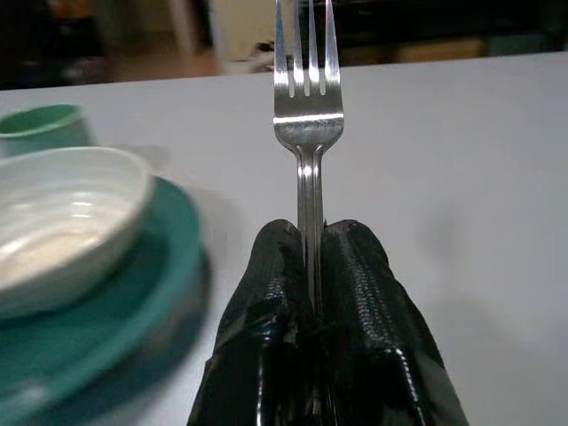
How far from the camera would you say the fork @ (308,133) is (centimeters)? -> 11.9 centimeters
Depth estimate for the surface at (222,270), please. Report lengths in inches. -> 10.2 inches
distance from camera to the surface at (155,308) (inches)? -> 8.0 inches
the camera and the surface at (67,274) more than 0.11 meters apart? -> yes
